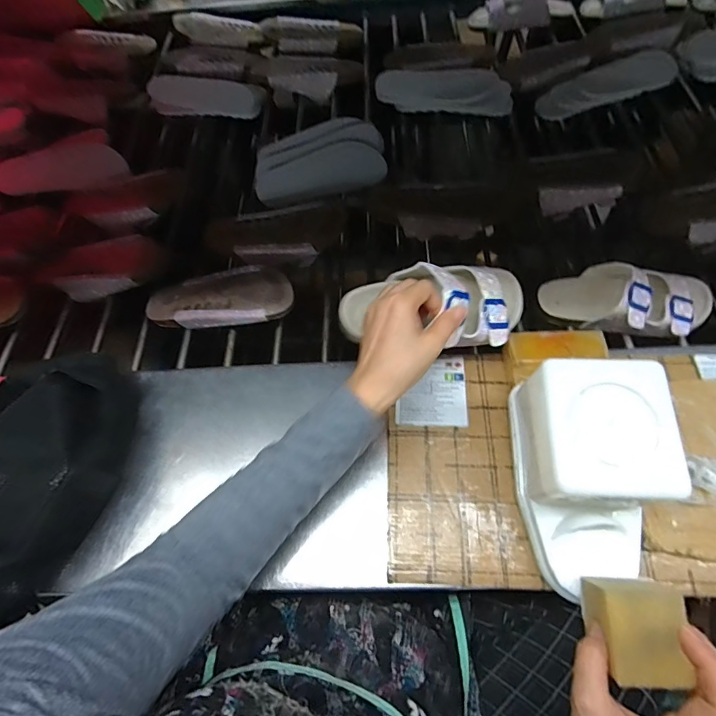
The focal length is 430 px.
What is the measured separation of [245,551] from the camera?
0.334m

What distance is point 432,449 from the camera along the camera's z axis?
0.436 m

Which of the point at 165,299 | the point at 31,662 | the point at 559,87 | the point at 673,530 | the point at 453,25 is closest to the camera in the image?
the point at 31,662

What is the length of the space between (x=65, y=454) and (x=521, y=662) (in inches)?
18.78

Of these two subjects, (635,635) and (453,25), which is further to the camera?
(453,25)

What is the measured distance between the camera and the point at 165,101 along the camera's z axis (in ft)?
2.754

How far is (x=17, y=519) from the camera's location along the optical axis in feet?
1.174

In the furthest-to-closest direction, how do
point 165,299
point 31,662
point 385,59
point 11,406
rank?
point 385,59
point 165,299
point 11,406
point 31,662

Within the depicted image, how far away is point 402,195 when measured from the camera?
2.078 ft

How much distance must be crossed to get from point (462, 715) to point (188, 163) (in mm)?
866

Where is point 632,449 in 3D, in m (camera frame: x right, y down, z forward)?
(0.209, 0.070, 0.324)

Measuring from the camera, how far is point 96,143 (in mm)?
787

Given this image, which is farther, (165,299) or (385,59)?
(385,59)

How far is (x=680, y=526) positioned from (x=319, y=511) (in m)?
0.329

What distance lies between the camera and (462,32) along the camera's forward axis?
938 millimetres

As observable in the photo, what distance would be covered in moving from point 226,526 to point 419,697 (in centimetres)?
24.1

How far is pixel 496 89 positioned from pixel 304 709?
870 mm

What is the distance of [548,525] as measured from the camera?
367 mm

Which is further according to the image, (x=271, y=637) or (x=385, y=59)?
(x=385, y=59)

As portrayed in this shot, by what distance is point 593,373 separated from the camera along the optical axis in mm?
341

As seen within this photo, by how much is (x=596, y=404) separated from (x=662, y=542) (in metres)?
0.157

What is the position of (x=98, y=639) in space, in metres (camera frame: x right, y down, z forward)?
(-0.137, 0.148, 0.224)

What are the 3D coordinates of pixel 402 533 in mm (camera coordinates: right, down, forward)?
(42, 165, 401)
